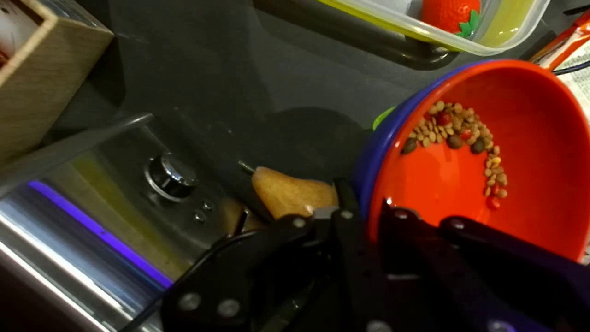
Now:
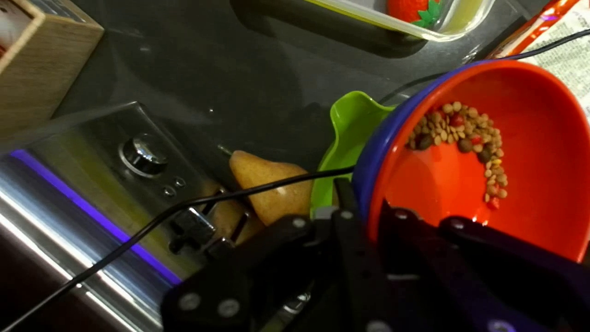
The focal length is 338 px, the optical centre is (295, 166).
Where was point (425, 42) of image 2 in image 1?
[456, 54]
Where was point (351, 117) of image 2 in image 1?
hidden
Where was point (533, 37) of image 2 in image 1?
[569, 51]
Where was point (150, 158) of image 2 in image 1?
[179, 180]
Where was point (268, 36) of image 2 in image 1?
[293, 45]
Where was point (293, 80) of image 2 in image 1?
[319, 92]
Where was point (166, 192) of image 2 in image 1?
[196, 217]
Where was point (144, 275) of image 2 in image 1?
hidden
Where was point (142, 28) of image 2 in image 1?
[156, 34]
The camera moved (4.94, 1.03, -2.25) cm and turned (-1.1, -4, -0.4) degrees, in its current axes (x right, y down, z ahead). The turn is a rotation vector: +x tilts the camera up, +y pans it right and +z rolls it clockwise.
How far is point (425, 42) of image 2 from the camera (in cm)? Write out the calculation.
Match in image 1: (456, 54)
Lens distortion: small
Corrected for the turn = (456, 54) rotated by (1.1, 4, 0.4) degrees = (488, 44)
Shift in x = 488 - 425 = 63 px
Pixels from centre = 488 - 295 = 193 px
Depth = (focal length * move right - pixels from centre * move ahead) / shift = (338 * 4.94 - 193 * (-2.25)) / 63 = (1669.72 - (-434.25)) / 63 = 2103.97 / 63 = 33.4 cm
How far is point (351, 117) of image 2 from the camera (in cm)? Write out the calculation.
Match in image 1: hidden, so can't triangulate
Depth by eye ~ 28.7 cm
